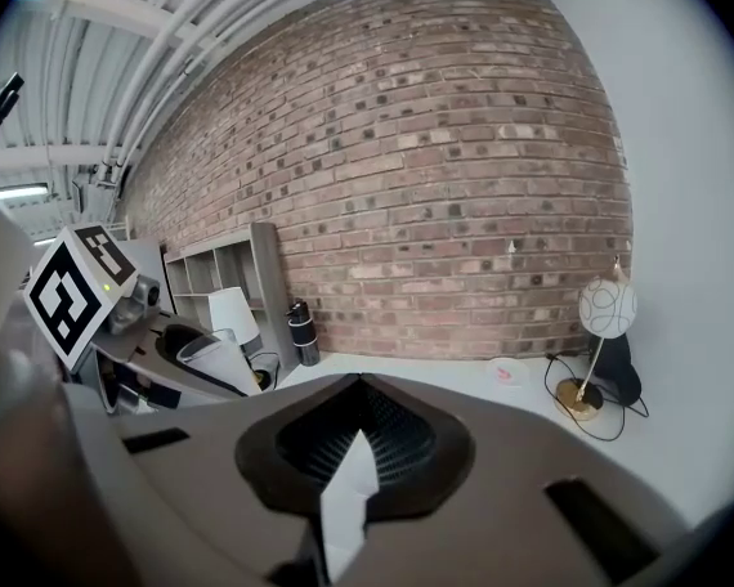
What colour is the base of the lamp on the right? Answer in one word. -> Gold
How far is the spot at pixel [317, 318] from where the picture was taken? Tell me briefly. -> 791mm.
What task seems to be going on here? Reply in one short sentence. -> It isn't clear, but a gripper is being held near a white table with a few items on it.
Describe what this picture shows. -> A wide-angle view over a grey gripper shows a white table against a brick wall, with lamps, a dark bottle, a shelf unit and a cube with black and white markers.
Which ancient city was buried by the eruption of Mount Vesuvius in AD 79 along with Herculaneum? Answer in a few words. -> Pompeii
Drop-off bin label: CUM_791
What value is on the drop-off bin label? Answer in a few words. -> CUM_791
